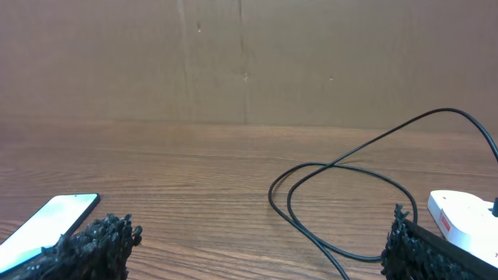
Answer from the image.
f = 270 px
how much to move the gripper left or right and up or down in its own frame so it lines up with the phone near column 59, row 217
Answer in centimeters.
left by 28.5, then down by 19.1

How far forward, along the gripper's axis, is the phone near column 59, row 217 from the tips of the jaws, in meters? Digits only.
0.216

